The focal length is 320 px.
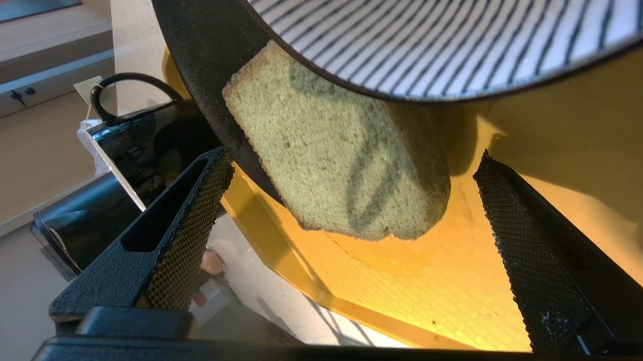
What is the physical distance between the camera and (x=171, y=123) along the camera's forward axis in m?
0.26

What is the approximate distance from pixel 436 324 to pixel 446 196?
138 millimetres

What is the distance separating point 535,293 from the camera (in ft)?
0.28

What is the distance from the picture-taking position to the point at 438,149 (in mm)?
111

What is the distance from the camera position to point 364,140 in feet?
0.40

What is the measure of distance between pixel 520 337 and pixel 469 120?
12.4 centimetres

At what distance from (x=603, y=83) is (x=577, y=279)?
5.3 centimetres

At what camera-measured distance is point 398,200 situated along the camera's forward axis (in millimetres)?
126

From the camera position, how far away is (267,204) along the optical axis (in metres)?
0.34

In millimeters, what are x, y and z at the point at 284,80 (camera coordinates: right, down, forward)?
(-18, -46, 146)

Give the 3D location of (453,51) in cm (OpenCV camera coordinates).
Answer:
(2.6, -2.6, 6.4)

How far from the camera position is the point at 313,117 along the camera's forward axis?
142 millimetres

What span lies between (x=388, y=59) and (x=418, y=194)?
5.7 centimetres

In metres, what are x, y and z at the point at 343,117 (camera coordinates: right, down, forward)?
(0.008, -0.025, 0.125)

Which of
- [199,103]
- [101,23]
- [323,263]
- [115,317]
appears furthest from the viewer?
[101,23]

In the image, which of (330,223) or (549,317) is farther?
(330,223)

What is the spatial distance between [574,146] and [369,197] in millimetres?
73

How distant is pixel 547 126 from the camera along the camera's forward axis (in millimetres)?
101

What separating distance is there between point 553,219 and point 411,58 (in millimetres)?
57

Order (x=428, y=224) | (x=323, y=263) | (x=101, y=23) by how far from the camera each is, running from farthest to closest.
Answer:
(x=101, y=23) → (x=323, y=263) → (x=428, y=224)

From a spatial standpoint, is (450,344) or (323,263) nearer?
(450,344)

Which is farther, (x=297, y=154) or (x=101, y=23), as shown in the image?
(x=101, y=23)

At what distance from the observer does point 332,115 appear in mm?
130
